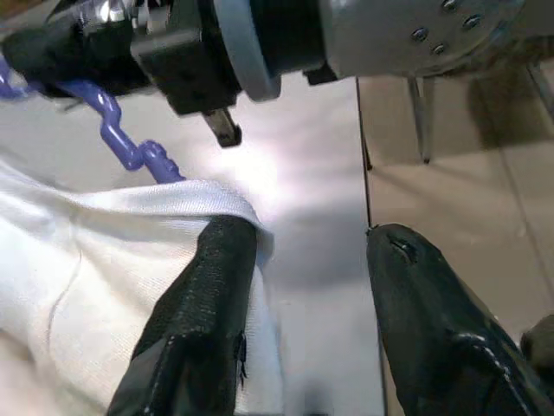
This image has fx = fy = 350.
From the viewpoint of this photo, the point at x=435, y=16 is 0.10 m away.
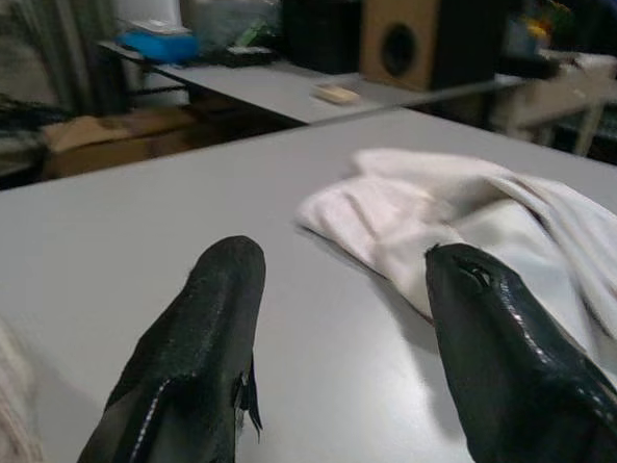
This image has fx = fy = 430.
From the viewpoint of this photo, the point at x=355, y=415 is 0.25 m away.
